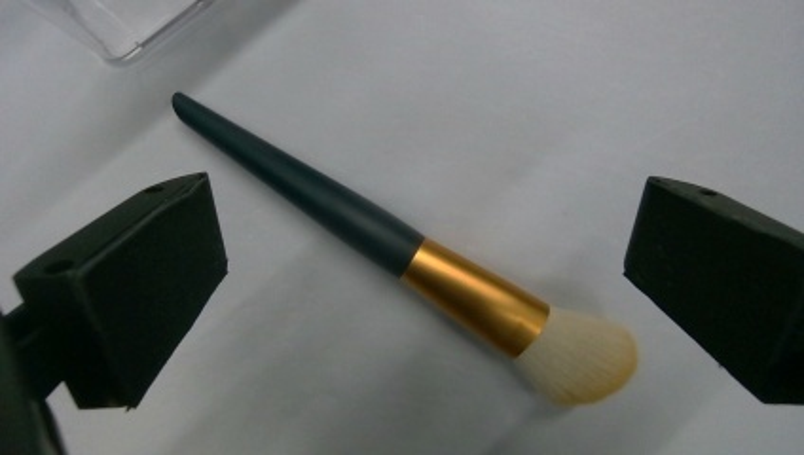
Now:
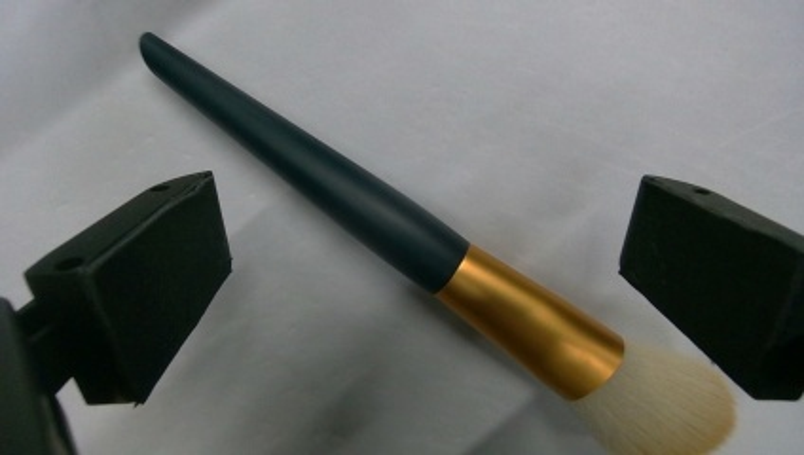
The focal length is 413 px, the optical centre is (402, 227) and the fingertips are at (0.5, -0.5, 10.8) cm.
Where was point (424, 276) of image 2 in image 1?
[389, 263]
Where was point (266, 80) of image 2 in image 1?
[266, 121]
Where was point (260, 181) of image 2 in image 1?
[264, 198]
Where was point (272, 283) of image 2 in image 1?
[276, 280]
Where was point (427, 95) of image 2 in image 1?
[391, 125]
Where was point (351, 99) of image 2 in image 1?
[332, 131]
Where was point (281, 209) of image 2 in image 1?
[280, 218]
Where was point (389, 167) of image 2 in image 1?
[363, 182]
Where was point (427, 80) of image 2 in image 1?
[390, 114]
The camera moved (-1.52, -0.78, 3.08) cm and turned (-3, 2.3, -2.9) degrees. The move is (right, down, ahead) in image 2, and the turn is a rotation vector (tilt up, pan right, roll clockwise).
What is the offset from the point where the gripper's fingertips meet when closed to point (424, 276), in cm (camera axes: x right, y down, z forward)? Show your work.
In image 1: (389, 263)
Lens distortion: small
Corrected for the turn = (389, 263) rotated by (3, -2.3, 2.9) degrees = (371, 240)
Shift in x = 371 - 424 = -53 px
Pixels from centre = 371 - 402 = -31 px
Depth = (focal length * move right - pixels from centre * move ahead) / shift = (413 * (-1.52) - (-31) * 3.08) / (-53) = (-627.76 - (-95.48)) / (-53) = -532.28 / (-53) = 10.0 cm
Right of the camera = (x - centre x) * depth / focal length = (424 - 402) * 10.0 / 413 = 0.5 cm
Down from the camera = (y - centre y) * depth / focal length = (276 - 227) * 10.0 / 413 = 1.2 cm
Offset = (right, down, depth) - fingertips = (0.5, 1.2, 10.0) - (0.5, -0.5, 10.8) = (0.0, 1.7, -0.8) cm
Would the fingertips close on that exact spot? maybe
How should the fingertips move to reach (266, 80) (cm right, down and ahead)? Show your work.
In image 1: (266, 121)
Lens distortion: small
Corrected for the turn = (266, 121) rotated by (3, -2.3, 2.9) degrees = (251, 89)
Shift in x = 251 - 266 = -15 px
Pixels from centre = 251 - 402 = -151 px
Depth = (focal length * move right - pixels from centre * move ahead) / shift = (413 * (-1.52) - (-151) * 3.08) / (-15) = (-627.76 - (-465.08)) / (-15) = -162.68 / (-15) = 10.8 cm
Right of the camera = (x - centre x) * depth / focal length = (266 - 402) * 10.8 / 413 = -3.6 cm
Down from the camera = (y - centre y) * depth / focal length = (80 - 227) * 10.8 / 413 = -3.8 cm
Offset = (right, down, depth) - fingertips = (-3.6, -3.8, 10.8) - (0.5, -0.5, 10.8) = (-4.1, -3.3, 0.0) cm
Would the fingertips close on that exact spot? no
